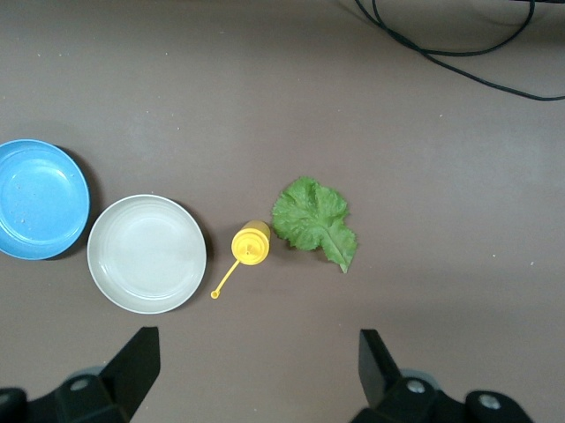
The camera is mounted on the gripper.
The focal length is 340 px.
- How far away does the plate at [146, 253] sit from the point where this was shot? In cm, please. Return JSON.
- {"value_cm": 57.5}
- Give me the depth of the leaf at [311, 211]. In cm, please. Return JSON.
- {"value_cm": 55.9}
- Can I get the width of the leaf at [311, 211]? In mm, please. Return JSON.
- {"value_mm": 144}
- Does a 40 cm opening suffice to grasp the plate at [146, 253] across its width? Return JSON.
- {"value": true}
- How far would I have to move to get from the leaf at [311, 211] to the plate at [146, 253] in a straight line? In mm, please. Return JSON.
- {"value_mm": 287}
